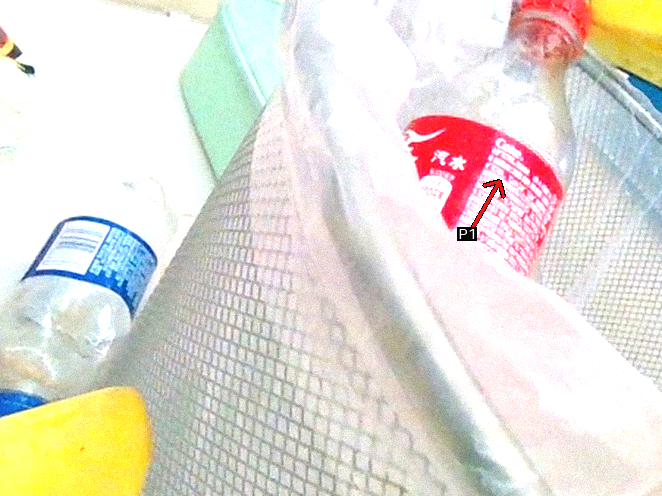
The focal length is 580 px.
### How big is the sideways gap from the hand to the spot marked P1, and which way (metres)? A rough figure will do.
Right 0.03 m

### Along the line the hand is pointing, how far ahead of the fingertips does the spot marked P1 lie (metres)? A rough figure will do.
0.10 m

